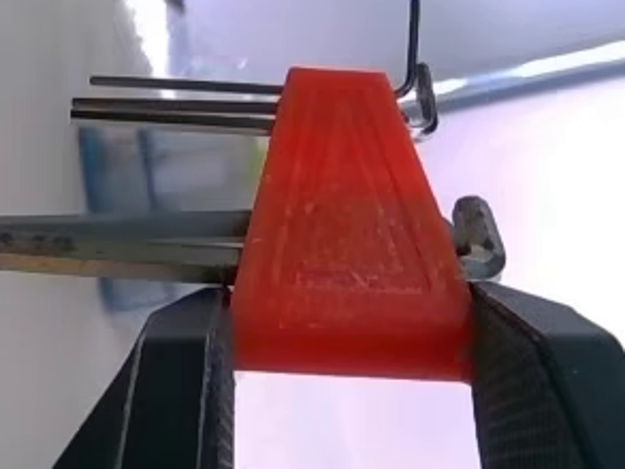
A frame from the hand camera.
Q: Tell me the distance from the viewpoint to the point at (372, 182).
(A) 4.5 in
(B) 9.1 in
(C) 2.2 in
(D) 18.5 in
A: A
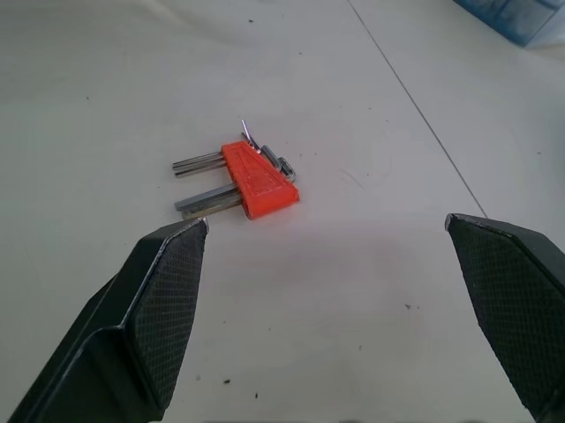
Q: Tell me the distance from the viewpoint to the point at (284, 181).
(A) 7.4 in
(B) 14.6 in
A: A
